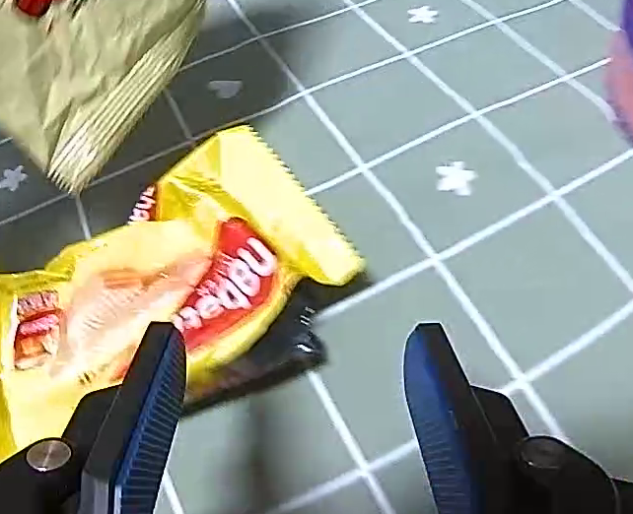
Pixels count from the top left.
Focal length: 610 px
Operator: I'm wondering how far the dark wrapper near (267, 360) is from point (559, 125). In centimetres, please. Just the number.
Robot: 14.1
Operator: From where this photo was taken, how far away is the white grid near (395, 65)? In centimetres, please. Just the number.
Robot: 24.5
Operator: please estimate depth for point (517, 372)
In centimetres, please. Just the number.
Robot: 16.5
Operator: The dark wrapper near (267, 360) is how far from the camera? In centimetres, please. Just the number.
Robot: 16.5
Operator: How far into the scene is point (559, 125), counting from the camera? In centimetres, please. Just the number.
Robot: 21.6
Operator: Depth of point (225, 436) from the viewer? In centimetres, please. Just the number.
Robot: 16.3
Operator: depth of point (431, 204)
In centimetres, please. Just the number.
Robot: 20.1
